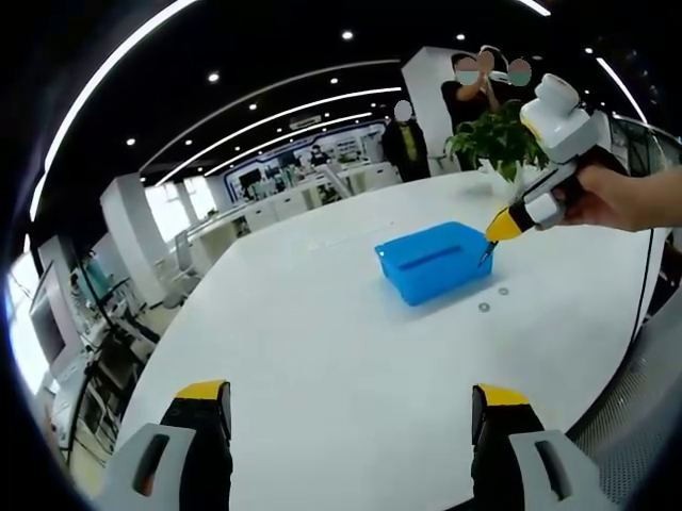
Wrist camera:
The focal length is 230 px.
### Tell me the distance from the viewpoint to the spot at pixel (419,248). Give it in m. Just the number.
0.388

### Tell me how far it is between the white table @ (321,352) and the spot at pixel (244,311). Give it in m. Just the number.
0.234

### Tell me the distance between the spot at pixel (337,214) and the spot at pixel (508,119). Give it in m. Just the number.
0.721

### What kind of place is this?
An open-plan office or lab

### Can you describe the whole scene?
A blue plastic bin sits on a large white table, with two small ring-shaped objects next to it and a leafy green plant behind. A hand at the right holds a white and black device with a yellow tip near the bin, and two yellow-tipped gripper fingers show at the bottom of the view. People, desks and strip lights on a dark ceiling are visible in the background.

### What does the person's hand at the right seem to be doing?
Using a hand-held gripper on the tabletop

